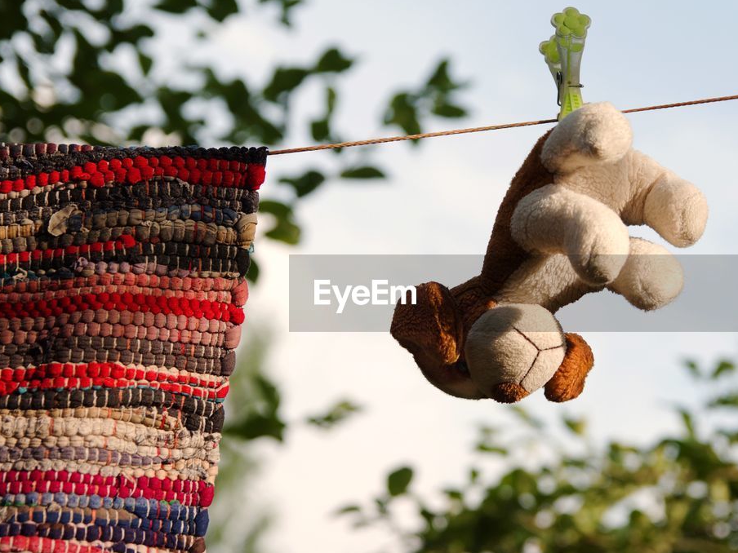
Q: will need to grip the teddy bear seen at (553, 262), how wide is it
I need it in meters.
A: 0.094 m
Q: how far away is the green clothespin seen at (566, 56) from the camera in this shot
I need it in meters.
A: 0.801 m
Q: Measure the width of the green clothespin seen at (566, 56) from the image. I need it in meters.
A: 0.023 m
